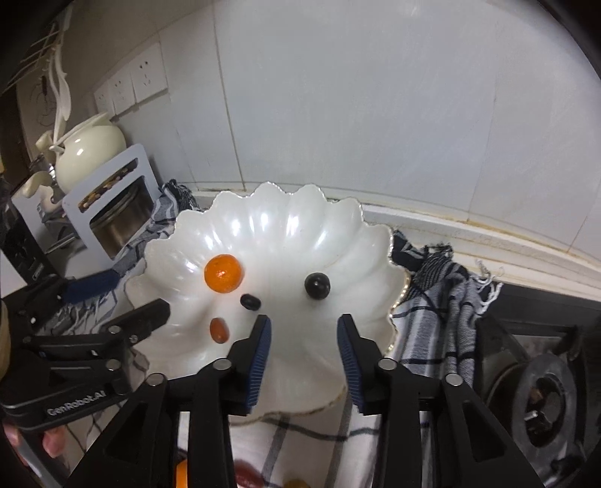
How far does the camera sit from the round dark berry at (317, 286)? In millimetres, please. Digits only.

234

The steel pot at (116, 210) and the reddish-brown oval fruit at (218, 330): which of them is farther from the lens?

steel pot

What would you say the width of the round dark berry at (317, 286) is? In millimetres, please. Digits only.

27

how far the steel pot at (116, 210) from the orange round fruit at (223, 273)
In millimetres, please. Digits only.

256

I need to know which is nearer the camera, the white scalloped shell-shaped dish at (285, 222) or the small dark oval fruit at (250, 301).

small dark oval fruit

